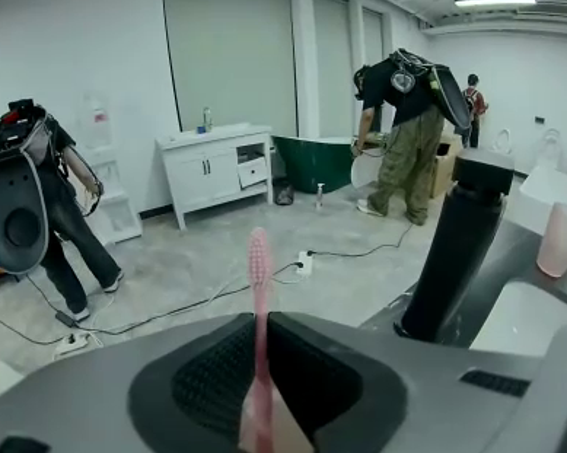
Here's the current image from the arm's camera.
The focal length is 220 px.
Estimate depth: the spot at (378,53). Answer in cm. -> That's 293.9 cm.
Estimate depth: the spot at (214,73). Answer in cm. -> That's 193.2 cm.
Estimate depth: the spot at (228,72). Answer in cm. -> That's 199.9 cm.
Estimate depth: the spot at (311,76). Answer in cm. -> That's 240.4 cm.
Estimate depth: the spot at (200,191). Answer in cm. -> That's 182.4 cm.
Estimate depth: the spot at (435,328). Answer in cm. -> That's 18.4 cm.
